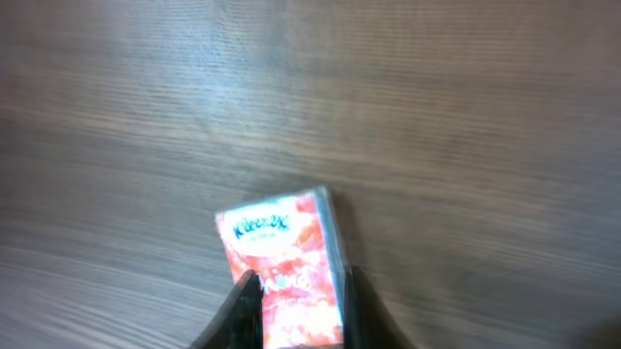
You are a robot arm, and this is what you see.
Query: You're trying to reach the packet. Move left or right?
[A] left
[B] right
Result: [A]
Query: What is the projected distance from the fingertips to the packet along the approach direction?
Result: 0.027m
